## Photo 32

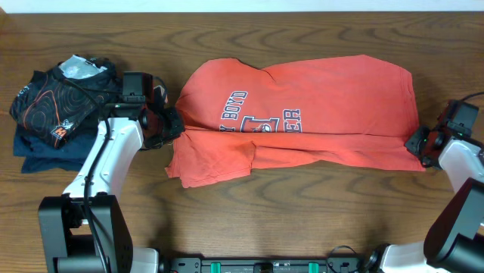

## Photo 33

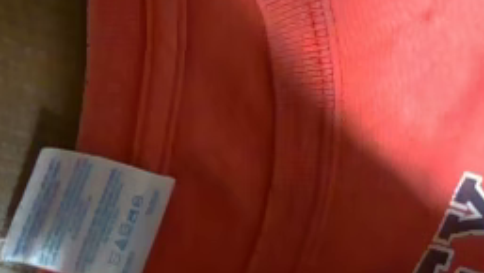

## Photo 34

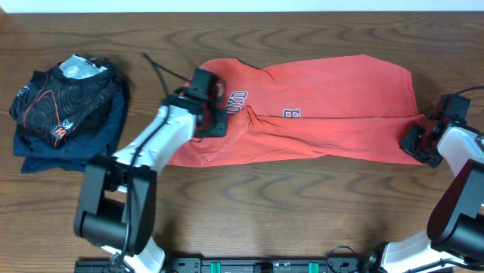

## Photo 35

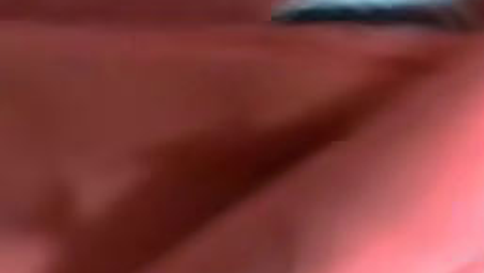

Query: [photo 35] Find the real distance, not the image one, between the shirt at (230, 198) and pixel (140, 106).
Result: 2.7 cm
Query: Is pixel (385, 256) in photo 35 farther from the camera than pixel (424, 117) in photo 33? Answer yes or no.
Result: no
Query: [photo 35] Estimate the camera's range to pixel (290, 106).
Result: 12.8 cm
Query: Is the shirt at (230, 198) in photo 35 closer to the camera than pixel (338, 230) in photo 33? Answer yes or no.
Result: yes
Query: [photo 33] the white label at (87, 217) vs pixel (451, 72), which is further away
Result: pixel (451, 72)
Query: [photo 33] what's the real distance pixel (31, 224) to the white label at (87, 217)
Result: 1.4 cm
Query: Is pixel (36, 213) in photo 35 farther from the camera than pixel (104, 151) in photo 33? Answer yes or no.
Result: no
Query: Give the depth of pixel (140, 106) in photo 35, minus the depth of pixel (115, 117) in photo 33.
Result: -3.0 cm
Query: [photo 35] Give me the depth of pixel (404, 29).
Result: 13.1 cm
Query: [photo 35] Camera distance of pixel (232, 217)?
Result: 12.8 cm
